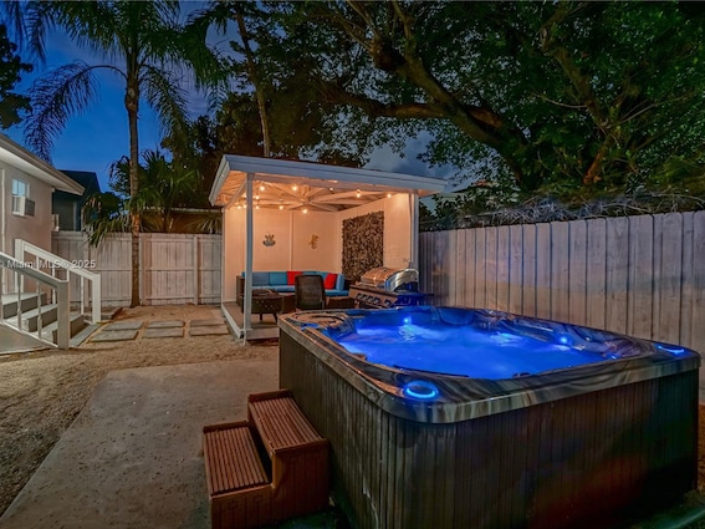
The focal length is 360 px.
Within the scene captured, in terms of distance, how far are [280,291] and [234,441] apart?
18.4ft

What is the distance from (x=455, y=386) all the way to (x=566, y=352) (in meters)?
2.07

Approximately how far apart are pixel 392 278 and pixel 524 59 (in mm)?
4059

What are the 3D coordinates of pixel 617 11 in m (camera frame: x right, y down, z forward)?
(3.11, -2.98, 4.45)

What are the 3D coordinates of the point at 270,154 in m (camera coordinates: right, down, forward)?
(-2.41, -3.17, 10.40)

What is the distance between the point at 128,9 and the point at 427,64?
18.8 feet

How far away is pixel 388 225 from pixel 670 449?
5483mm

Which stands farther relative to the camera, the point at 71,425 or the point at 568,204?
the point at 568,204

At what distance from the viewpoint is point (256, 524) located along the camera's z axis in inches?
69.5

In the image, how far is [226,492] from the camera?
1.71m

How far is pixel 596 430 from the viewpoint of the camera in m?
1.88

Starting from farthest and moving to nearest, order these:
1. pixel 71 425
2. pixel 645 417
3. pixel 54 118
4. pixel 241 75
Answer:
pixel 241 75 → pixel 54 118 → pixel 71 425 → pixel 645 417

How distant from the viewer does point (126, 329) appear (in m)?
6.01

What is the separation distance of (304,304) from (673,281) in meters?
4.64

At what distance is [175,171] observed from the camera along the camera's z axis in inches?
320

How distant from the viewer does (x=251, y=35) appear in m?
9.30

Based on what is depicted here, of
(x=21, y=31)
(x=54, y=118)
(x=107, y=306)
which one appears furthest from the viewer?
(x=107, y=306)

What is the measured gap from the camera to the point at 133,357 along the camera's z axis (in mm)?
4580

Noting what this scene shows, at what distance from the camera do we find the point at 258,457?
2.05 metres

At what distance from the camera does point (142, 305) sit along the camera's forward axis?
8492 mm

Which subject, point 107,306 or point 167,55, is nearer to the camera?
point 167,55

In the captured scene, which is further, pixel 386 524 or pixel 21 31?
pixel 21 31

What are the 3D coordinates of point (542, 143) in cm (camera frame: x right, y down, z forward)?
(333, -213, 658)
